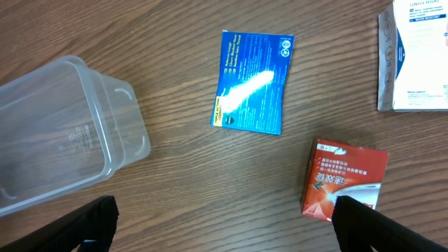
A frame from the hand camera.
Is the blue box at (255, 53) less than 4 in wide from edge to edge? Yes.
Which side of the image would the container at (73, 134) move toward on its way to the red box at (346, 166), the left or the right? Right.
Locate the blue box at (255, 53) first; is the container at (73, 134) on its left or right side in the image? Left.
